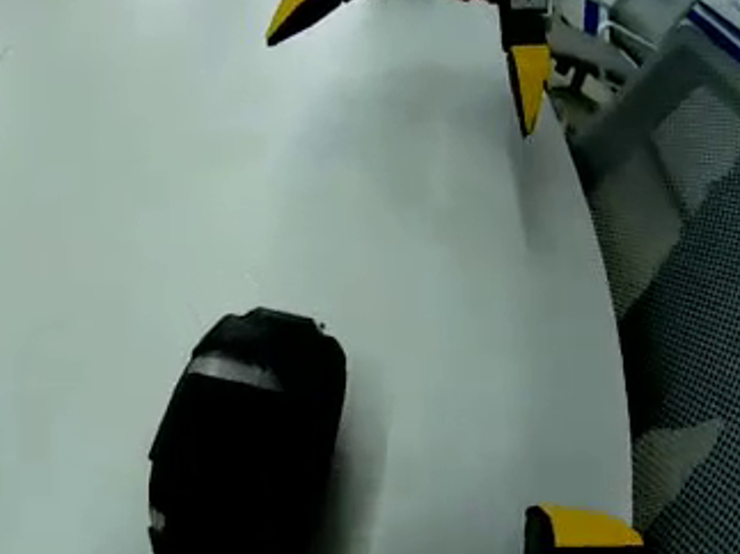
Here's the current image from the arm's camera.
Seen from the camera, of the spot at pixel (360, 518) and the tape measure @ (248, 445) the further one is the spot at pixel (360, 518).
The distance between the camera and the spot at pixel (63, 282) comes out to 220 millimeters.
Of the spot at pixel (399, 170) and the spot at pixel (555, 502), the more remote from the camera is the spot at pixel (399, 170).
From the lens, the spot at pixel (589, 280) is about 285 millimeters away.
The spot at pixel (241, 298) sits 235 millimeters from the camera.
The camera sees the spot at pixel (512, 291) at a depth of 268 millimeters.
